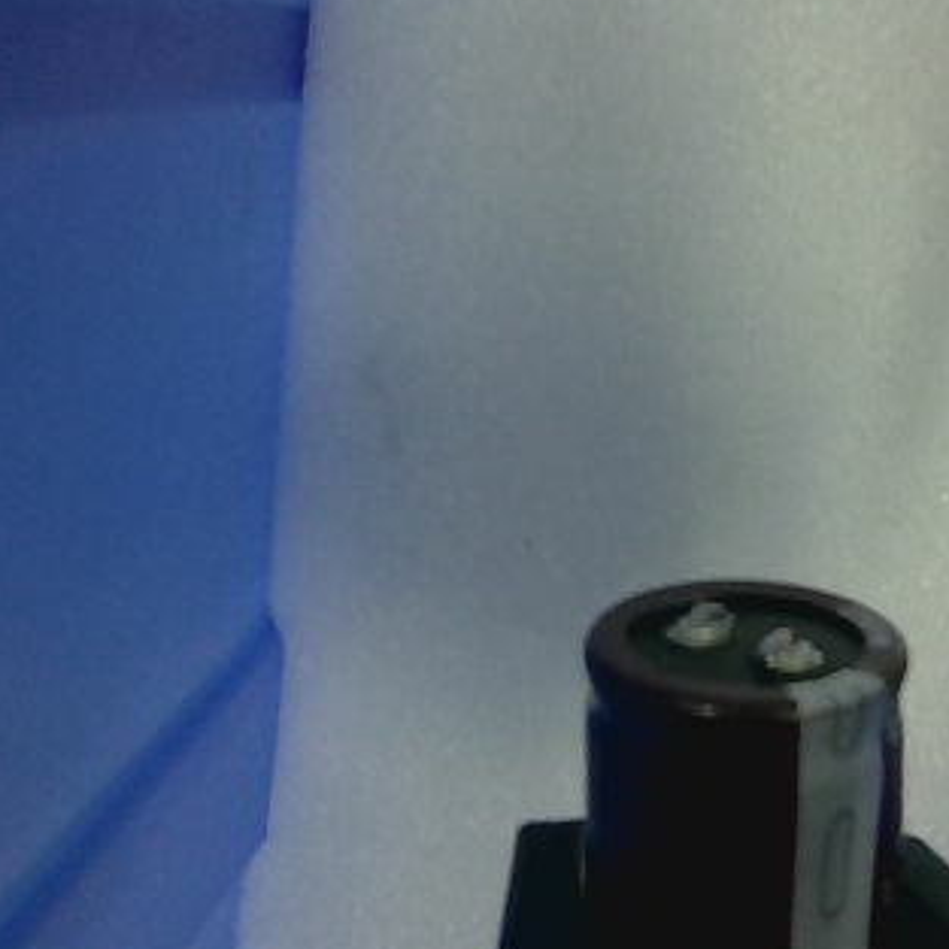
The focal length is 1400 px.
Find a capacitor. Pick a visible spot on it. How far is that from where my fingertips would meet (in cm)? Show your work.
Where the fingertips would meet: at (731, 906), depth ≈ 16.0 cm
Capacitor: at (744, 738), depth ≈ 12.0 cm
Ahead = object depth − fingertip depth = 12.0 − 16.0 = -4.0 cm
Right of the fingertips ≈ -0.2 cm
Down from the fingertips ≈ -2.9 cm
Total distance = √(ahead² + right² + down²) = √((-4.0)² + (-0.2)² + (-2.9)²) = 4.9 cm
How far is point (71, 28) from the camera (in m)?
0.131
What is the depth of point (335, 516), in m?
0.209
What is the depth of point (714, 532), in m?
0.205
